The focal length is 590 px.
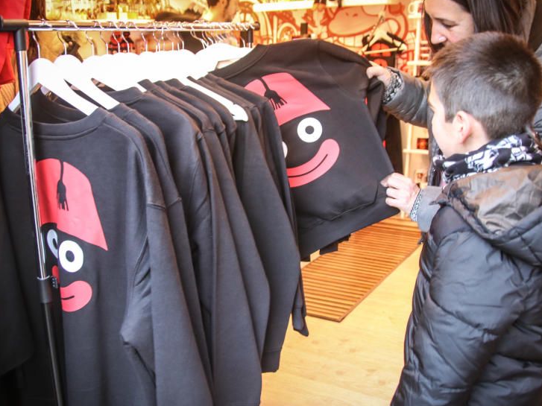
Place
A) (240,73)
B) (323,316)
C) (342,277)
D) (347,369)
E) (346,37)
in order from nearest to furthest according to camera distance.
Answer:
(240,73) → (347,369) → (323,316) → (342,277) → (346,37)

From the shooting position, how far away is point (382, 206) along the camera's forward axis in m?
1.72

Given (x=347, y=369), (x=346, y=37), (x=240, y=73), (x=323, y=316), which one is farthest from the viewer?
(x=346, y=37)

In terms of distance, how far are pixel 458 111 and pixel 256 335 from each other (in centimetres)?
70

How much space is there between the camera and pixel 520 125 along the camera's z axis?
1351 mm

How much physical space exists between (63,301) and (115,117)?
43 cm

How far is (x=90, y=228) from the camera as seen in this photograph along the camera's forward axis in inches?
49.2

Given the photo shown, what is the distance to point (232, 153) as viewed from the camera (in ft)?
4.73

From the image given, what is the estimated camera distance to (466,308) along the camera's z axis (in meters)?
1.28

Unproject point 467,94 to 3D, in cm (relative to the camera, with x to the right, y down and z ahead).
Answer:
(44, -24, 134)

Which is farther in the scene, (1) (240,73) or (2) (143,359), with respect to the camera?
(1) (240,73)

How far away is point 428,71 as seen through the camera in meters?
1.51

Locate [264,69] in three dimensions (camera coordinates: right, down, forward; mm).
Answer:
(-19, -374, 1656)

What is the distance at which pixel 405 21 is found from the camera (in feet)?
16.7

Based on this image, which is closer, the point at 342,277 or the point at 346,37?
the point at 342,277

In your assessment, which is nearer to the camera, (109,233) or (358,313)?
(109,233)

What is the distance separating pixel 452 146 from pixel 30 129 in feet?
3.09

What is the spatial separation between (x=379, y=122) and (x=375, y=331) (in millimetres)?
1668

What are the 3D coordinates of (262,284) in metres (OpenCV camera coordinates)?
(-0.02, 0.19, 1.38)

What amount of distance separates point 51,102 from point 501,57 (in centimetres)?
101

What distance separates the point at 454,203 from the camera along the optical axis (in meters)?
1.29

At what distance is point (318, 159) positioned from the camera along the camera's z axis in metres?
1.71

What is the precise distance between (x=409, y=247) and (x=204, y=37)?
3.07m
